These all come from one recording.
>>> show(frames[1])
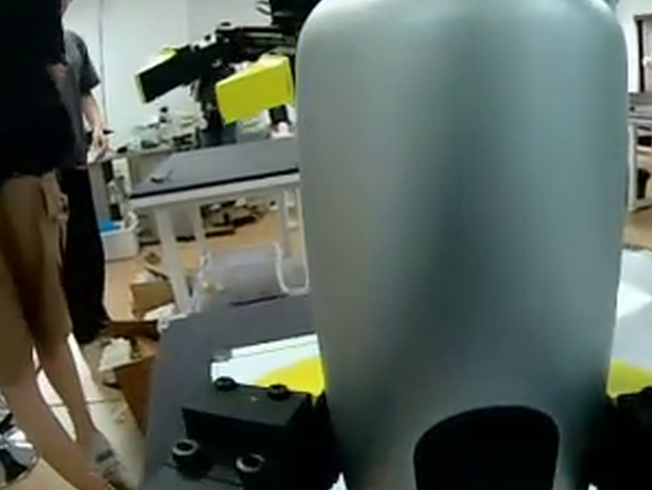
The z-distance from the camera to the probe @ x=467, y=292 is 7 centimetres.
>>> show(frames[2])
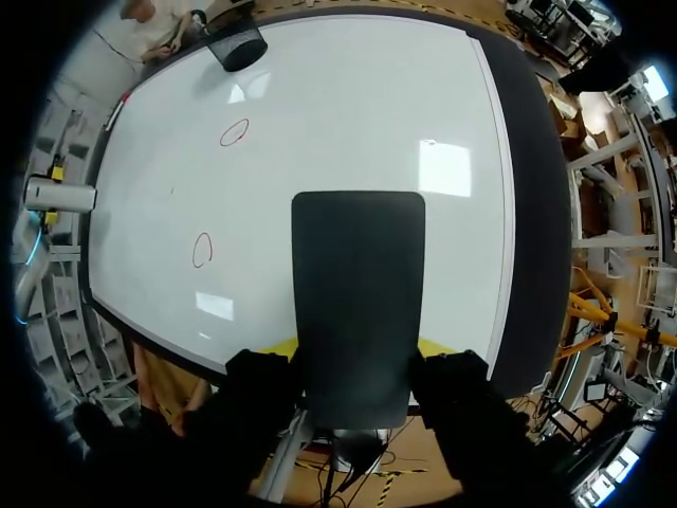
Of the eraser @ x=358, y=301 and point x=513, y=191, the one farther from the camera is point x=513, y=191.
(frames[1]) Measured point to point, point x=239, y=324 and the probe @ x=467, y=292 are 50 centimetres apart.
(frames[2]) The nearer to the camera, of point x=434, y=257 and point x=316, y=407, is point x=316, y=407.
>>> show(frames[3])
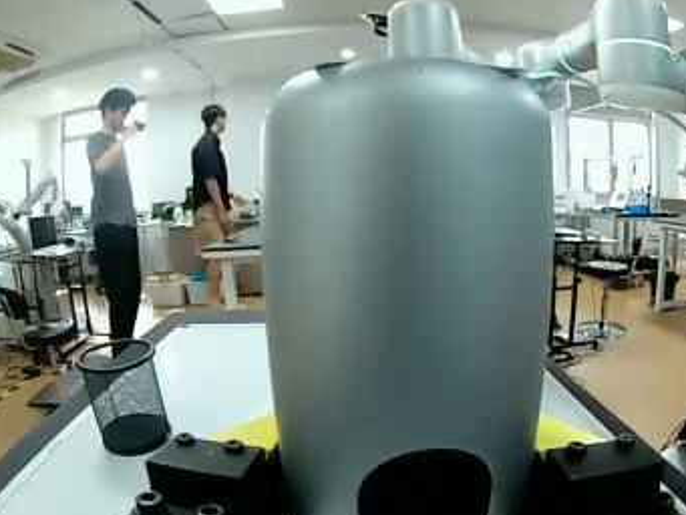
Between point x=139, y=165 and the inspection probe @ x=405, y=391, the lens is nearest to the inspection probe @ x=405, y=391.
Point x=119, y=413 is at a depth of 35 centimetres.
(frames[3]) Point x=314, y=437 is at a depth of 7 centimetres.
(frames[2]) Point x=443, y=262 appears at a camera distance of 22 centimetres.
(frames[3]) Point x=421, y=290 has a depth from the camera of 7 centimetres.
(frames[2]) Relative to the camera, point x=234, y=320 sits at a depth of 23 centimetres.
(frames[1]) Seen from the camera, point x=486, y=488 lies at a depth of 7 centimetres.
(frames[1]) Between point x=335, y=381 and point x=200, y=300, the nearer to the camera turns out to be point x=335, y=381.
